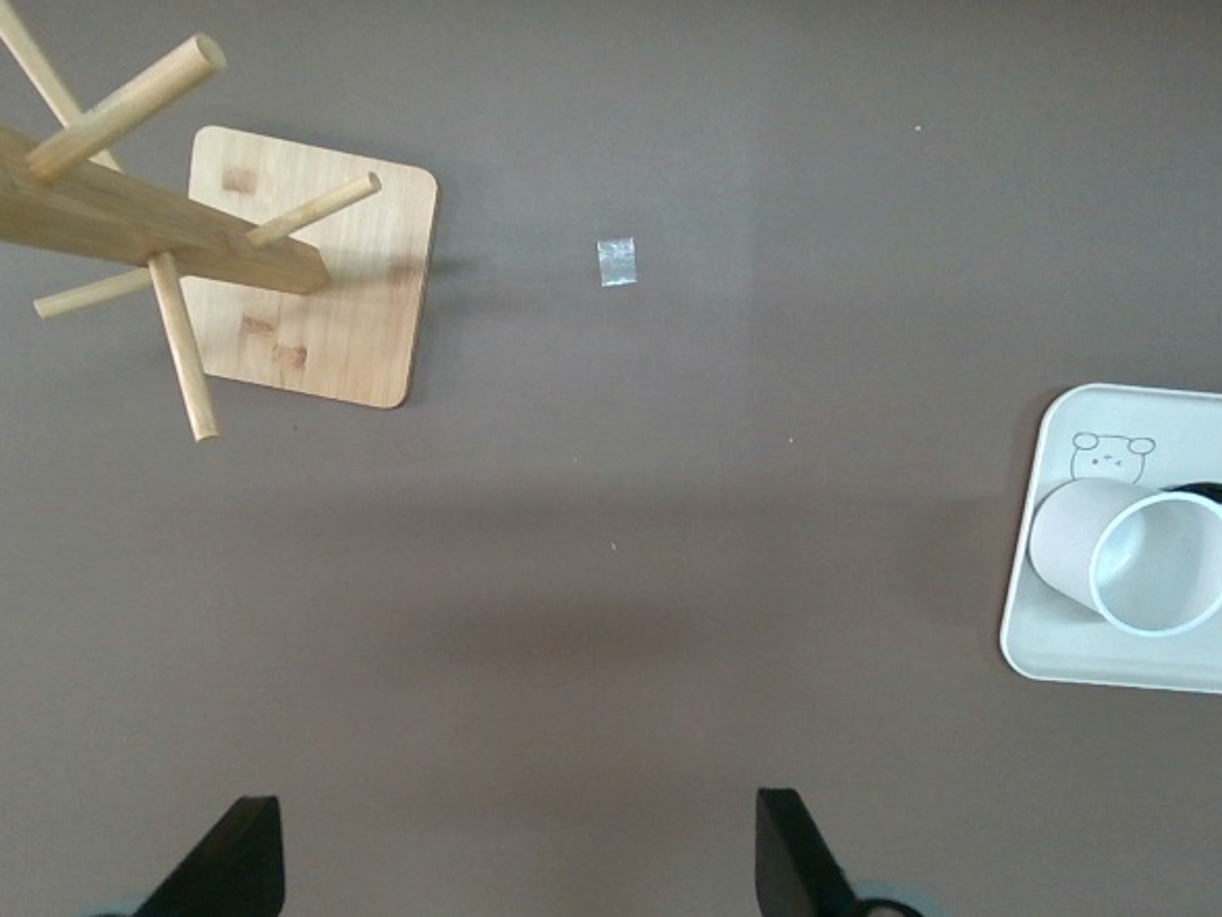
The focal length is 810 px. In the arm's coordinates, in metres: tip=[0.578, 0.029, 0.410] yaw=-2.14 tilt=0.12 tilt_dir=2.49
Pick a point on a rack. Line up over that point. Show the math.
Rack: at (310, 268)
Going straight down, the gripper lands at: (566, 471)
Offset right in the picture ≈ -0.156 m
Offset up in the picture ≈ 0.139 m
Picture right, in the arm's axes = (cos(yaw), sin(yaw)) = (cos(-2.14), sin(-2.14)) = (-0.539, -0.842)
Picture up, in the arm's axes = (-sin(yaw), cos(yaw)) = (0.842, -0.539)
Move = offset right * picture right + offset up * picture up = -0.156 * (-0.539, -0.842) + 0.139 * (0.842, -0.539) = (0.201, 0.056) m
Target = tip + move = (0.578, 0.029) + (0.201, 0.056) = (0.779, 0.085) m
Distance to move = sqrt(0.201^2 + 0.056^2) = 0.209 m
Lined up already (within 0.02 m)? 0.209 >= 0.02, so no
